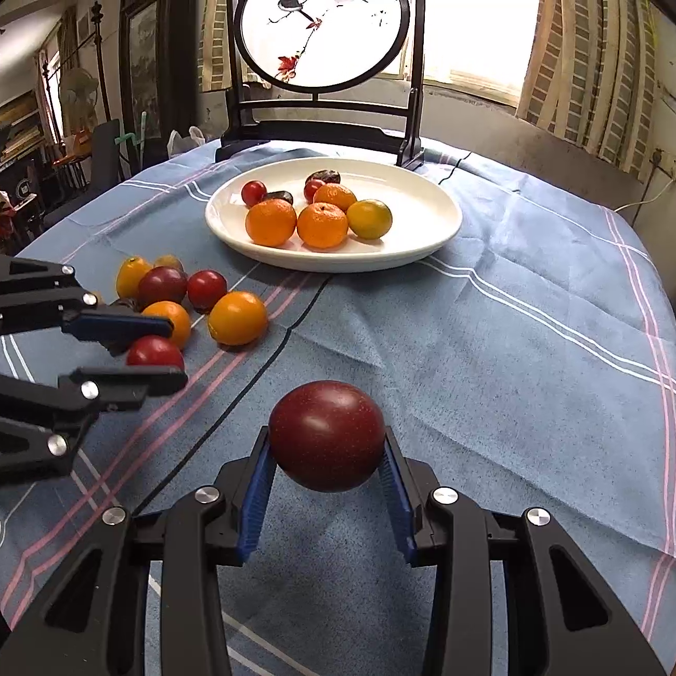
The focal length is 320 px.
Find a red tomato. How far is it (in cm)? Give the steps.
Location: (207, 288)
Edge pixels: (190, 303), (220, 273)
Size in pixels = sqrt((220 - 190)^2 + (303 - 273)^2) = 42 px
Physical size ≈ 3.1 cm
Depth = focal length * physical size / size in pixels = 320 * 3.1 / 42 = 23.6 cm
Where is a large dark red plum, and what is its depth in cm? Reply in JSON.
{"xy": [326, 436], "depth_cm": 9.8}
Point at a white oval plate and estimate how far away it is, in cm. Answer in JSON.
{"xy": [429, 208], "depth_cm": 31.3}
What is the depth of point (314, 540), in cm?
13.1
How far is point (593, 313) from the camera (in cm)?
23.3
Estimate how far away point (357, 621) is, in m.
0.10
